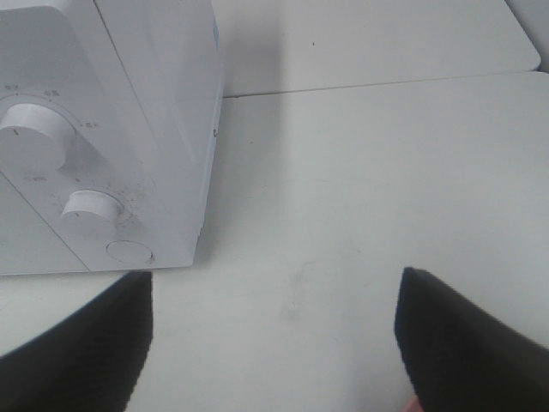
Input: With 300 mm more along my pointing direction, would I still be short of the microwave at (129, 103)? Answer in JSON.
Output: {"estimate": false}
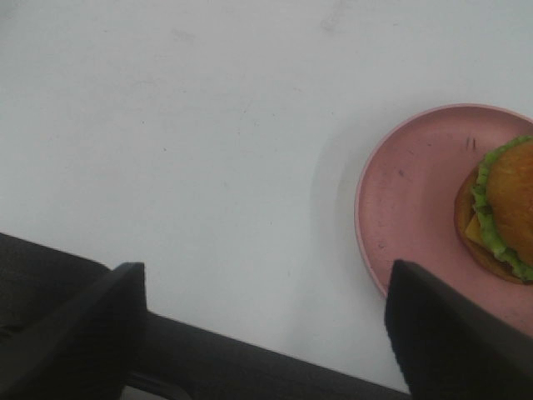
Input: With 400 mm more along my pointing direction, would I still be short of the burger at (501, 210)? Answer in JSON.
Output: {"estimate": false}
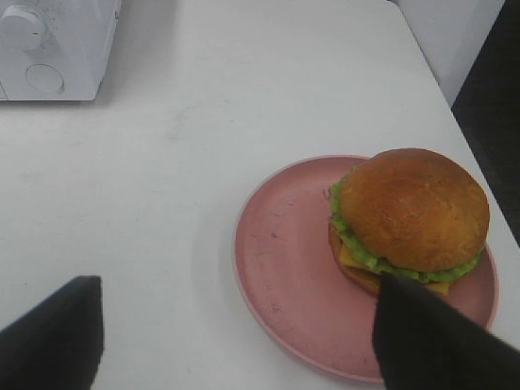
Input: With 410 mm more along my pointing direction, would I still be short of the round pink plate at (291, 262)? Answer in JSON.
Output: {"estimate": false}
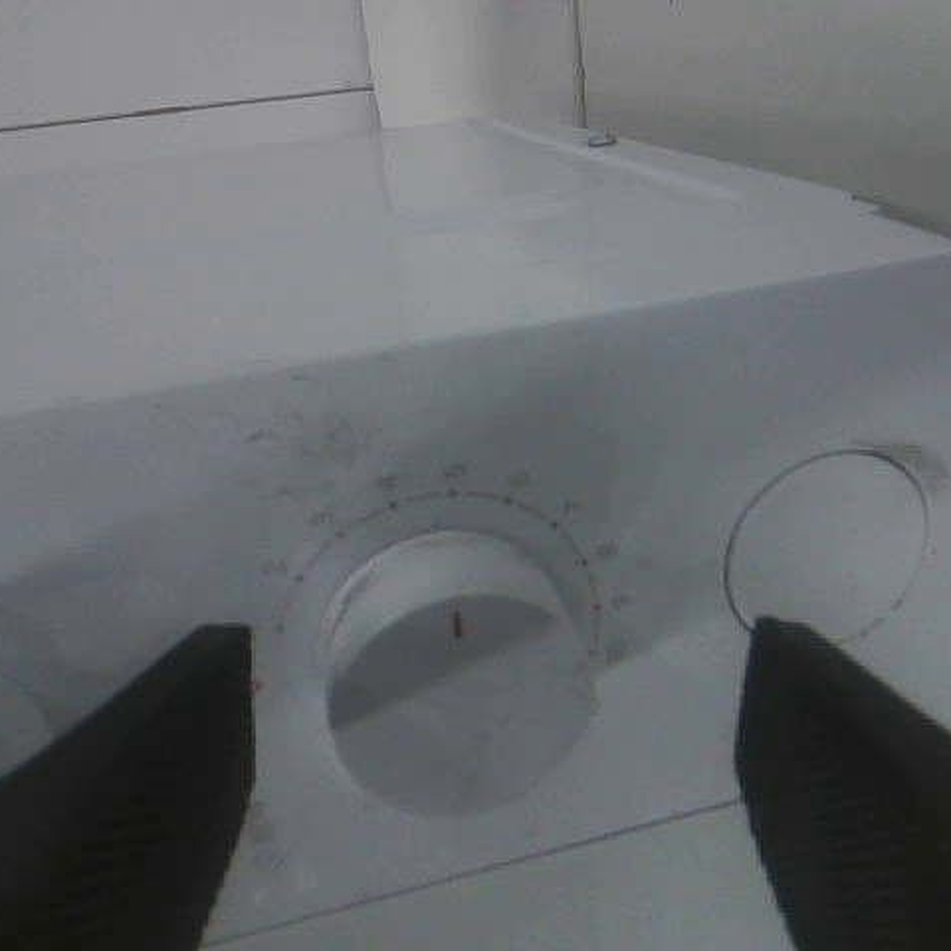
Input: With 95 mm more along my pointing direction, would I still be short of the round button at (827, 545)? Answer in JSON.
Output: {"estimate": false}
